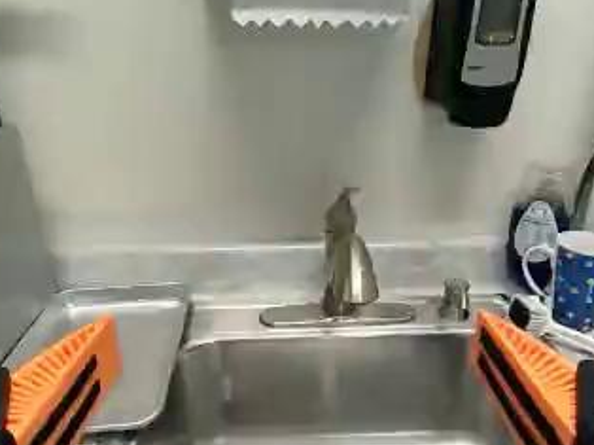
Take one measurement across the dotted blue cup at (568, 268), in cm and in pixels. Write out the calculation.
Actual size ≈ 12.9 cm
Edges: (552, 309), (583, 232)
Apparent size = √((583 - 552)² + (309 - 232)²) = 83 px
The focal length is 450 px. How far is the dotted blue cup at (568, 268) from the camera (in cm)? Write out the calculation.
Distance = focal length × actual size / apparent size = 450 × 12.9 / 83 = 69.9 cm
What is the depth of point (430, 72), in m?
0.703
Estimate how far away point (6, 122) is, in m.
0.702
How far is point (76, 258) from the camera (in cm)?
79.2
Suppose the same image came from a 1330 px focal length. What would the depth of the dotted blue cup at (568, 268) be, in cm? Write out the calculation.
Distance = focal length × actual size / apparent size = 1330 × 12.9 / 83 = 206.7 cm
